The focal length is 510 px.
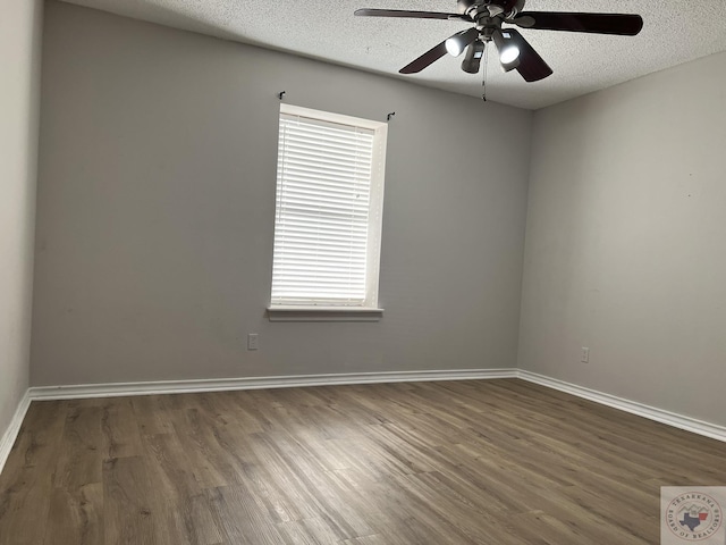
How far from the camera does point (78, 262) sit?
339 cm

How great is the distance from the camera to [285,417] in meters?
3.25

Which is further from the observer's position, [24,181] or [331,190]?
[331,190]

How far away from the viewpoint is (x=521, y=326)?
5.05 meters

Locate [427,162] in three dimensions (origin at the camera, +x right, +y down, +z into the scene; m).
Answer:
(0.57, -0.98, 4.58)

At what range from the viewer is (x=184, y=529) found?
1.84 metres

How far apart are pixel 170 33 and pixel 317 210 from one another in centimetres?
165

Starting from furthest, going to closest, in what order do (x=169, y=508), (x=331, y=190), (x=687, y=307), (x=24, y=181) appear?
1. (x=331, y=190)
2. (x=687, y=307)
3. (x=24, y=181)
4. (x=169, y=508)

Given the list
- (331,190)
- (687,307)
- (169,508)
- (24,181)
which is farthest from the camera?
(331,190)

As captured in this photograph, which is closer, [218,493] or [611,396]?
[218,493]

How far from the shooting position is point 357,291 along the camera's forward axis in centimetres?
446

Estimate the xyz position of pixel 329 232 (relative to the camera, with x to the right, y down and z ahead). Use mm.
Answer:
(-282, -339, 4312)

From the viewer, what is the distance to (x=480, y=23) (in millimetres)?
2326

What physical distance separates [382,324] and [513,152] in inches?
84.0

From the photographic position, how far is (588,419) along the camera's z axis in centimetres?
364

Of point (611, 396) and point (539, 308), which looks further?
point (539, 308)

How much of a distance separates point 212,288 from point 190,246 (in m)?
0.35

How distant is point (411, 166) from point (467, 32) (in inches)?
83.6

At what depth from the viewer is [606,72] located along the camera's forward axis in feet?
13.1

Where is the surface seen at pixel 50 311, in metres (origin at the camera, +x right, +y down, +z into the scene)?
(-2.03, 0.25, 3.33)

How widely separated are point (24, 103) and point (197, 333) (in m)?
1.80

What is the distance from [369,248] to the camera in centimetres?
450

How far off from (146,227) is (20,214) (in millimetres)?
915
